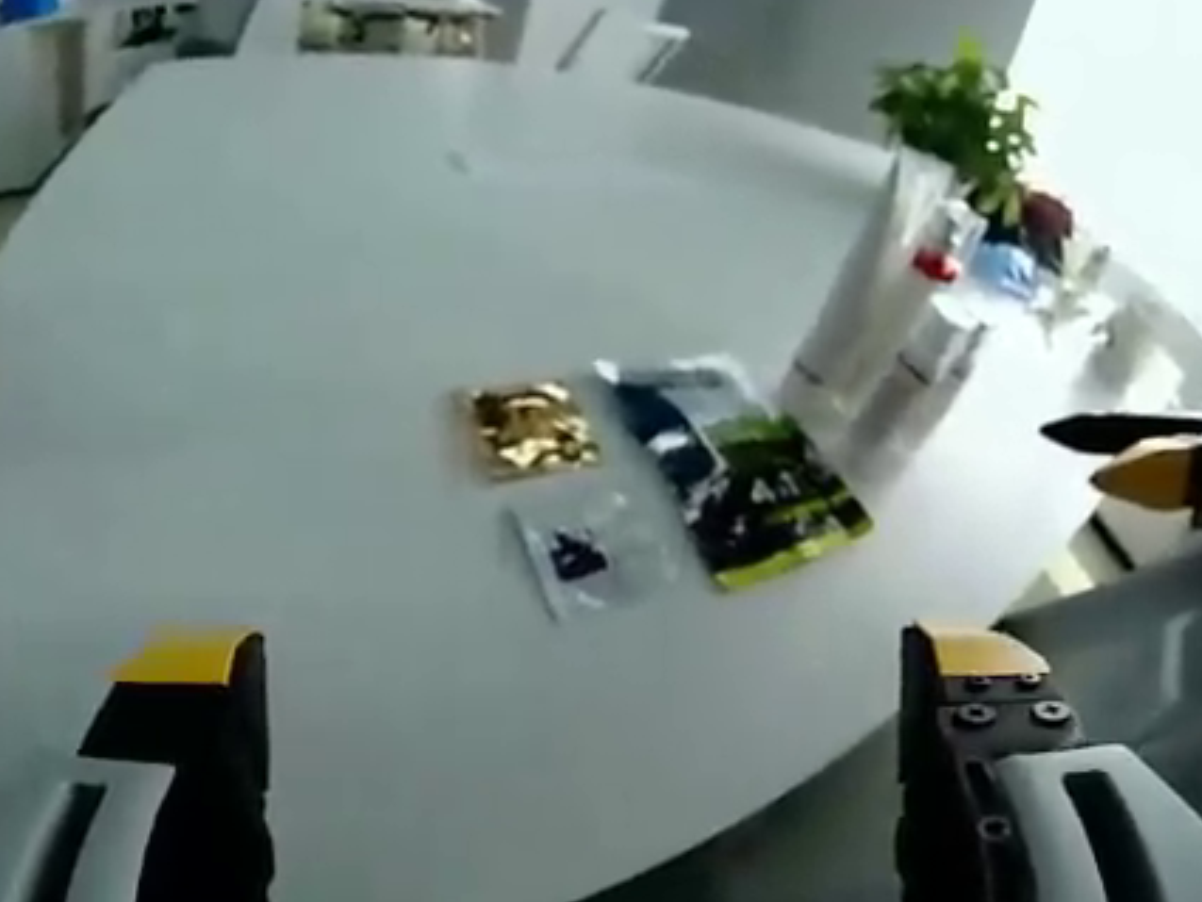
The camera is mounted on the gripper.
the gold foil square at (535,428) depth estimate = 31 centimeters
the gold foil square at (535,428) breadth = 6 centimeters
